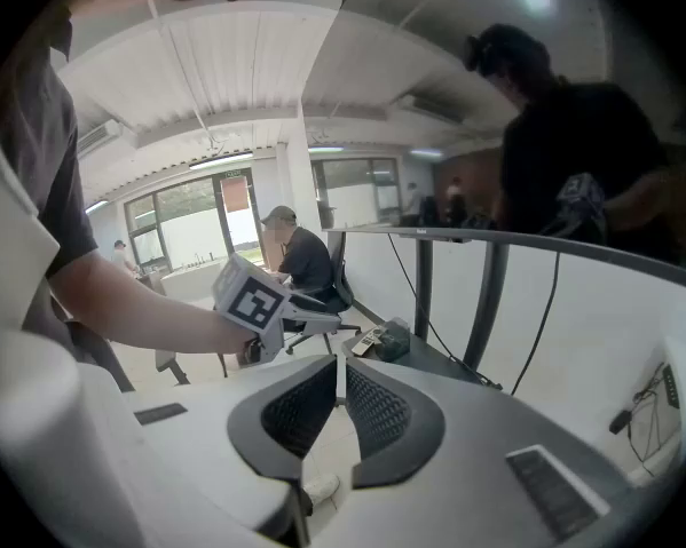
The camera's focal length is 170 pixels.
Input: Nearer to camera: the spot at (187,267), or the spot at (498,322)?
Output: the spot at (498,322)
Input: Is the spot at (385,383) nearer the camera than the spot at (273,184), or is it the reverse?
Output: the spot at (385,383)
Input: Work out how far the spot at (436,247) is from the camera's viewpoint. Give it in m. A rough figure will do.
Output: 0.85 m
